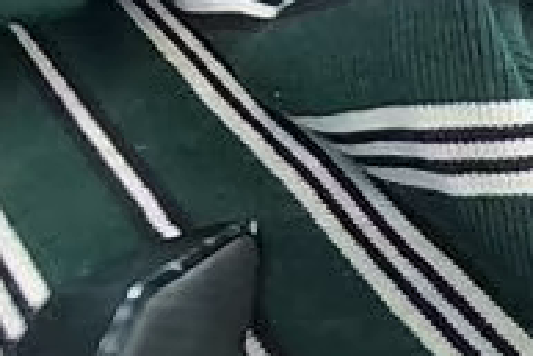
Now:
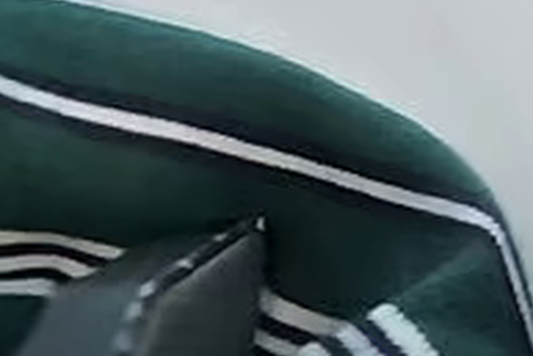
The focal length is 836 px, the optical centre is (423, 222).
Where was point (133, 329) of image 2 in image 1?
on the gripper
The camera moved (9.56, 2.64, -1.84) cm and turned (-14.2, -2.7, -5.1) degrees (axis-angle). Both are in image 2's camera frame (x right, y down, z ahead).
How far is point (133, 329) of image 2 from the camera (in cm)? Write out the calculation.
Same point in image 1: it moves with the camera, so can't triangulate
Depth by eye ≈ 6.8 cm
